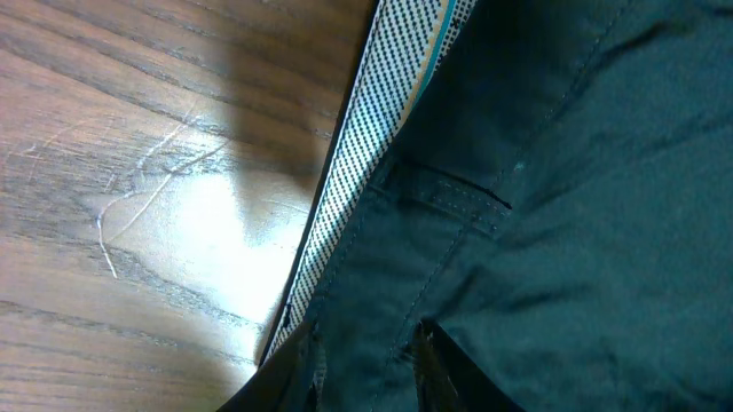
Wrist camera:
Sideways, where's the black garment at <538, 235> compared to the fingertips? Roughly is fine.
7 centimetres to the right
Along the gripper's pointing direction, would the black garment at <538, 235> lie beyond a 3 centimetres advance? (Y/N)
Y
